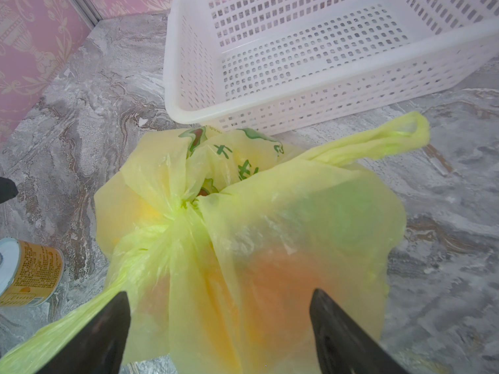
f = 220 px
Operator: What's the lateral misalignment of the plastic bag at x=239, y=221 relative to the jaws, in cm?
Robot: 1.4 centimeters to the right
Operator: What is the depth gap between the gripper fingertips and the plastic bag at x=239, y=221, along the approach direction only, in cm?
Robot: roughly 4.1 centimeters
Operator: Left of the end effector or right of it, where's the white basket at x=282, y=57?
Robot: right
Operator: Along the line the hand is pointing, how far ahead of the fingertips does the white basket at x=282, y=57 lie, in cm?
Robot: roughly 33.1 centimeters
